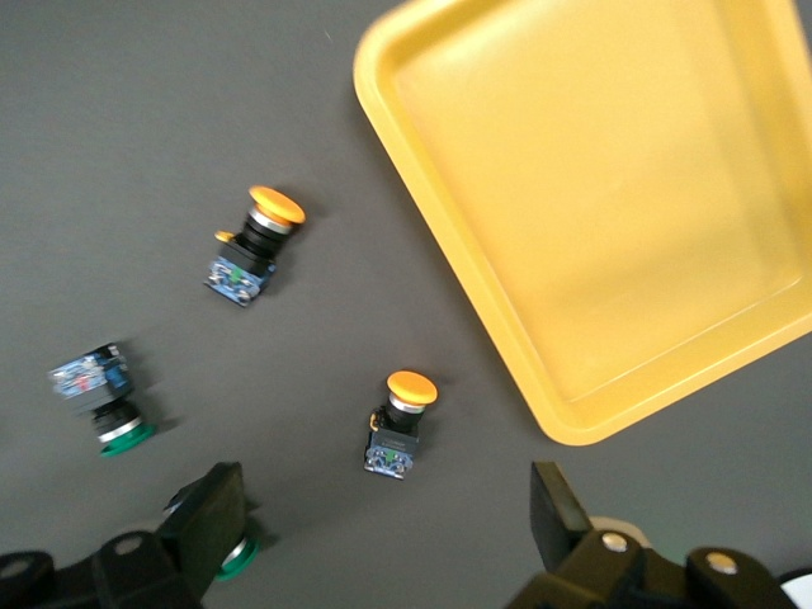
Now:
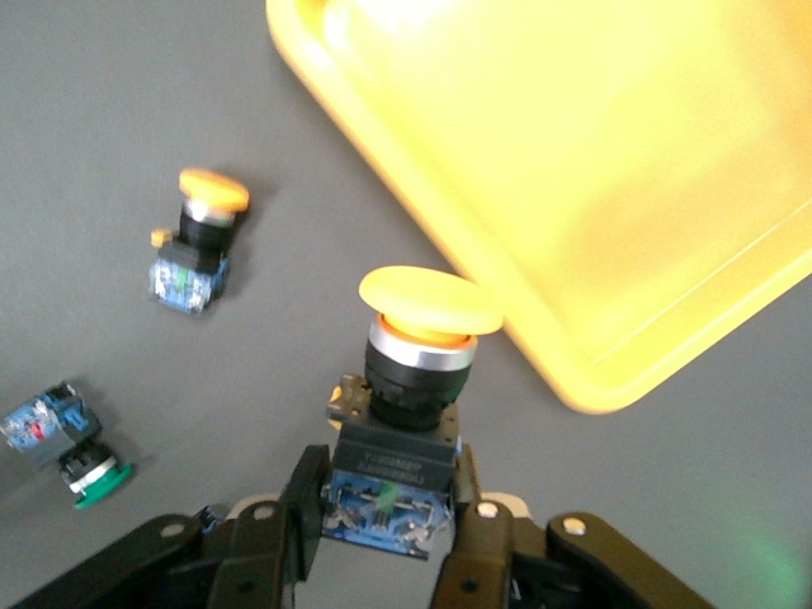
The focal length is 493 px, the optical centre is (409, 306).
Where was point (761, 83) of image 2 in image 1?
[744, 192]
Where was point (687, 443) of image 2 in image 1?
[638, 483]
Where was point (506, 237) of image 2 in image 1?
[514, 284]
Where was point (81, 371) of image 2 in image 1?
[129, 337]
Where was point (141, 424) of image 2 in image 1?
[171, 391]
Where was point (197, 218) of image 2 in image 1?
[257, 228]
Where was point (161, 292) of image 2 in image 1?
[215, 284]
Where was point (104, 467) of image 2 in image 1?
[132, 424]
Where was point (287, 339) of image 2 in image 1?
[312, 339]
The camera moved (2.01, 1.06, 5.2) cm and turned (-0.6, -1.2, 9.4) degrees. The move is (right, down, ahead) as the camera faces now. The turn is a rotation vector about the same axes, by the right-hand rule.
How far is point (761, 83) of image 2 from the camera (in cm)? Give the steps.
Match in image 1: (744, 192)
Lens distortion: small
With the camera's turn undone = (744, 192) rotated by (0.6, 1.2, -9.4) degrees = (736, 130)
Shift in y = 130 - 83 = 47 px
Pixels from centre = 130 - 306 = -176 px
Depth = (focal length · move down - pixels from centre · move ahead) / shift = (493 · 1.06 - (-176) · 5.2) / 47 = (522.58 - (-915.2)) / 47 = 1437.78 / 47 = 30.6 cm
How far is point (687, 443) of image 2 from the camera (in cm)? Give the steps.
Match in image 1: (638, 483)
Lens distortion: small
With the camera's turn undone = (638, 483) rotated by (0.6, 1.2, -9.4) degrees = (676, 438)
Shift in x = 676 - 687 = -11 px
Pixels from centre = 676 - 409 = 267 px
Depth = (focal length · move right - pixels from centre · move ahead) / shift = (493 · 2.01 - 267 · 5.2) / (-11) = (990.93 - 1388.4) / (-11) = -397.47 / (-11) = 36.1 cm
